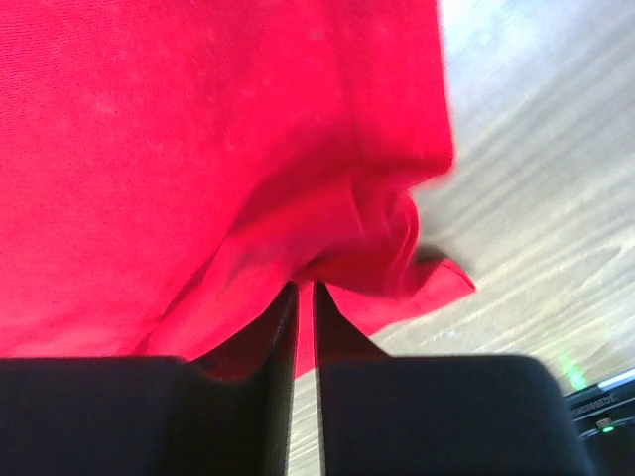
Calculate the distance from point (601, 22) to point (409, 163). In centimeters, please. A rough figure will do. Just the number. 6
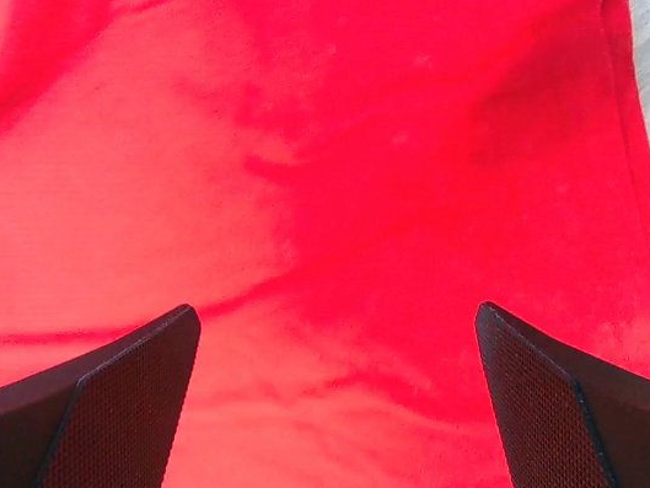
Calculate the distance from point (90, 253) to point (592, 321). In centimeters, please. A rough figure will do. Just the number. 29
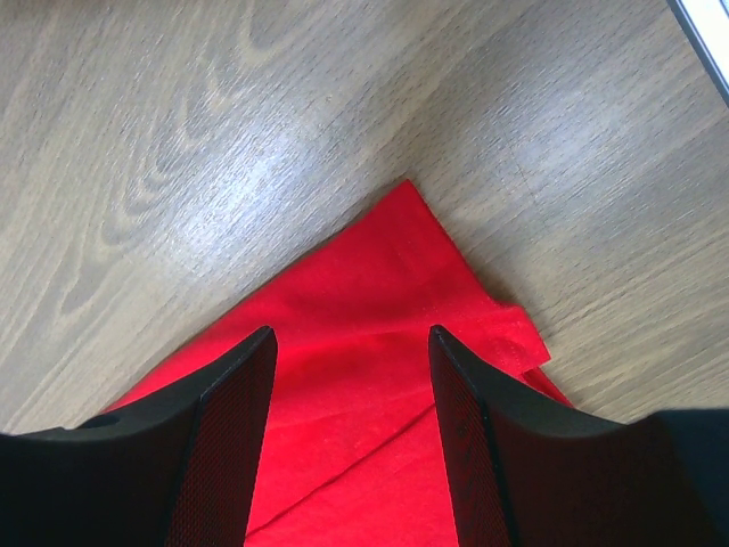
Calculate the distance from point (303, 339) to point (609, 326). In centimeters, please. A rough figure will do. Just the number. 14
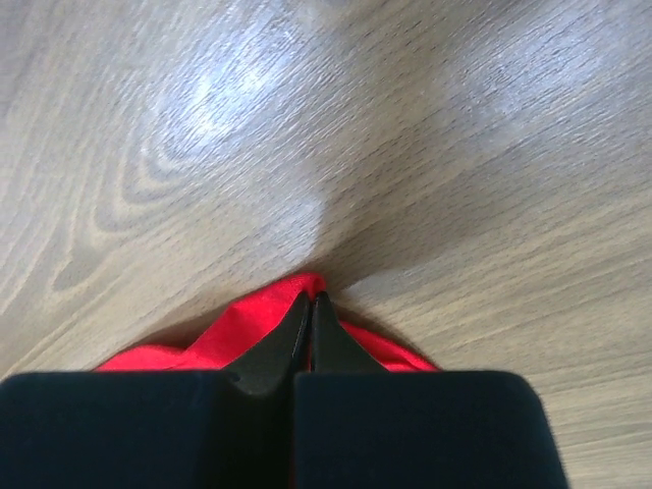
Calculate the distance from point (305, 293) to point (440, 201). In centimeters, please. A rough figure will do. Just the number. 6
